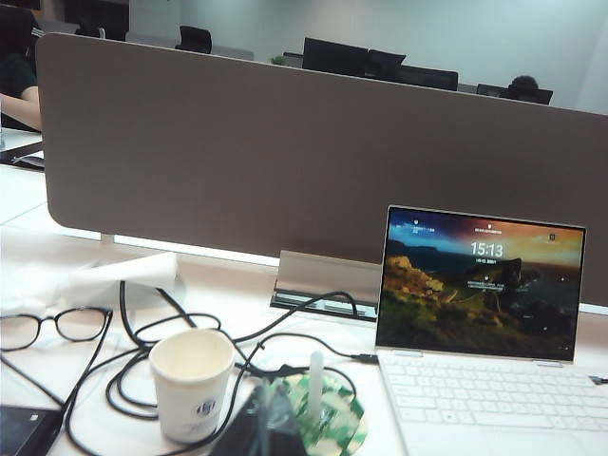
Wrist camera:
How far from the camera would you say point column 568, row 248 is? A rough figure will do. 63 centimeters.
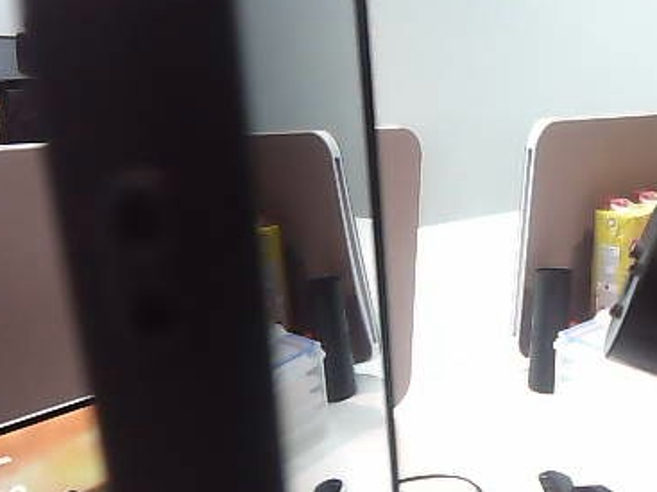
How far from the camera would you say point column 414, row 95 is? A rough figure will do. 305 centimeters.
